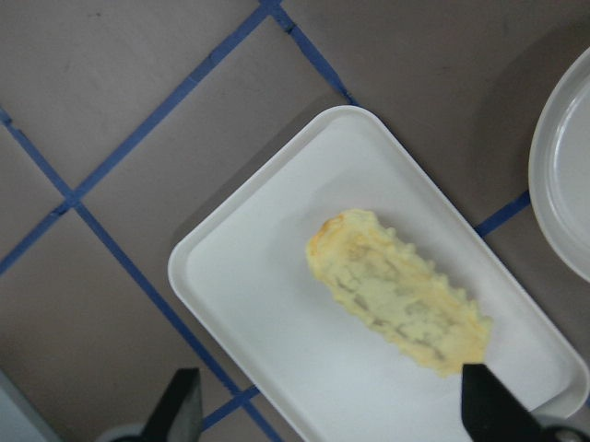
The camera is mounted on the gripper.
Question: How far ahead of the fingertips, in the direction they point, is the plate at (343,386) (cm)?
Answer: 19.6

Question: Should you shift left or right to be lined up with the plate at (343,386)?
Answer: right

